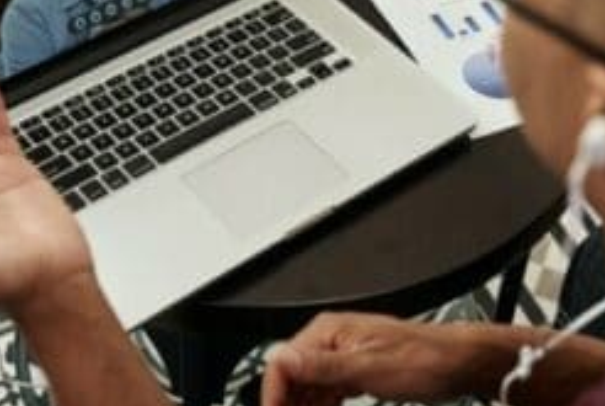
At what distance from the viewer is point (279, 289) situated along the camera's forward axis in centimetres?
108

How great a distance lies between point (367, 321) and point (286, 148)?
0.58 ft

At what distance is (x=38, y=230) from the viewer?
0.92m

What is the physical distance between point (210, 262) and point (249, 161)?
0.11m

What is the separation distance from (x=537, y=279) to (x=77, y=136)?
0.79 metres

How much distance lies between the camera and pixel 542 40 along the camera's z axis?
0.65 meters

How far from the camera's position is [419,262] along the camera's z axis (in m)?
1.09

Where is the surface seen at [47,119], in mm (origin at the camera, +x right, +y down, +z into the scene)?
(-217, -72, 1165)

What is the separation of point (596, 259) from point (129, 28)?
1.57 feet

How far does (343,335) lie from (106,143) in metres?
0.26

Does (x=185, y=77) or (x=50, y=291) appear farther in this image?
(x=185, y=77)

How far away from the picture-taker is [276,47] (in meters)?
1.23

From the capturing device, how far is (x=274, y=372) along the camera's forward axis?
3.45 feet

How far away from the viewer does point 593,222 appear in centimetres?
165

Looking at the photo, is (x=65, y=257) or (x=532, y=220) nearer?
(x=65, y=257)

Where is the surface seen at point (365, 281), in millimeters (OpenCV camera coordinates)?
(50, 63, 1083)

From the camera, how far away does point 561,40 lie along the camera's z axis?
24.6 inches

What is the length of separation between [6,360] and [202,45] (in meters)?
0.64

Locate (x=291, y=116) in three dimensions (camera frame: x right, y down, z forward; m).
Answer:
(-0.01, -0.08, 1.18)

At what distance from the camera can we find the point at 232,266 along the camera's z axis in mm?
1074
